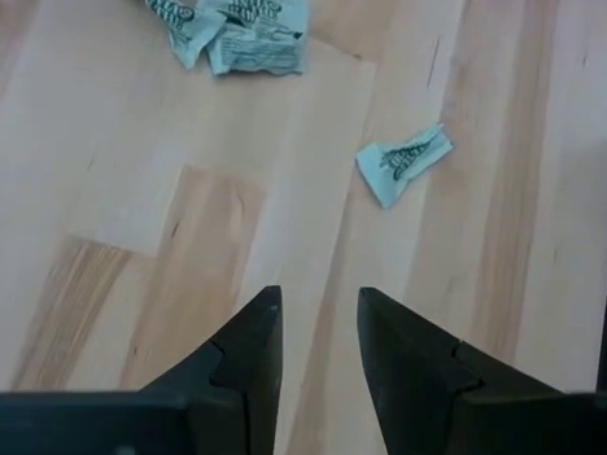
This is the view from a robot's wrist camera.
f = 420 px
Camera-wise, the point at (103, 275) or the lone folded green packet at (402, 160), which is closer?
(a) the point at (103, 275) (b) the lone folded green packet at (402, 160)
a
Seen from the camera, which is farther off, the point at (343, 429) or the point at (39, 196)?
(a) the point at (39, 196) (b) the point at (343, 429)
b
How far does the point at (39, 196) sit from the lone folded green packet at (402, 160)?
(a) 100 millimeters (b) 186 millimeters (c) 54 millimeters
b
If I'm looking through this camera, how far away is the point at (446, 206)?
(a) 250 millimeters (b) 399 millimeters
a
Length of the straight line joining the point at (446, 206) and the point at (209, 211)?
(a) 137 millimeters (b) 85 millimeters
a
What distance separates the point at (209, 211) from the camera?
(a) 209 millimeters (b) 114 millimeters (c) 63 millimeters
a
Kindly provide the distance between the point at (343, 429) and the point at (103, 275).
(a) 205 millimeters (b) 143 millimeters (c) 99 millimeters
b
